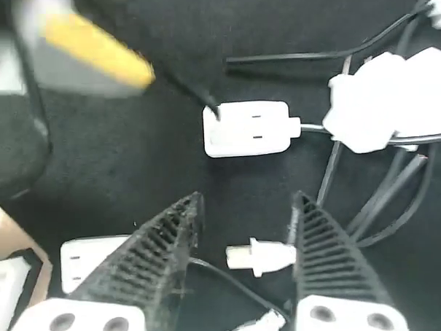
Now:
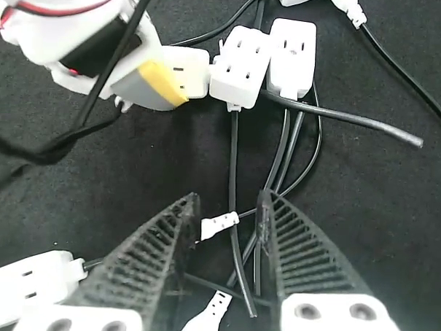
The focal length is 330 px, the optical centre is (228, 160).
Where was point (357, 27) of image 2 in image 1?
out of view
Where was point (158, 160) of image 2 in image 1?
[245, 171]
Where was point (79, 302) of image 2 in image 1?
on the gripper
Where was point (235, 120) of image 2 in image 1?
[335, 151]
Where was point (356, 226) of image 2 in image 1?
[420, 286]
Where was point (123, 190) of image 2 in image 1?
[205, 193]
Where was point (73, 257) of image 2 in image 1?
hidden
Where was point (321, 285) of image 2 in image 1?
on the gripper
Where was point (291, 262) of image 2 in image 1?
on the gripper
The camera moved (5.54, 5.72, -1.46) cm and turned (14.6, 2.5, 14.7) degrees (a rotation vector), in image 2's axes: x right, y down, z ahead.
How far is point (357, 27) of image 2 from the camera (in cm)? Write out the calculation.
Match in image 1: out of view, so can't triangulate
Depth ≈ 24.4 cm
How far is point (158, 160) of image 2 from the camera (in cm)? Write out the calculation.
Match in image 1: (245, 171)
Lens distortion: small
Without the rotation = (245, 171) rotated by (-14.6, -2.5, -14.7) degrees = (244, 254)
Parallax in y = 254 − 160 = 94 px
Pixels from centre = 254 − 160 = 94 px
Depth = (focal length × move down − pixels from centre × move ahead) / parallax = (330 × 5.72 − 94 × (-1.46)) / 94 = (1887.6 − (-137.24)) / 94 = 2024.84 / 94 = 21.5 cm
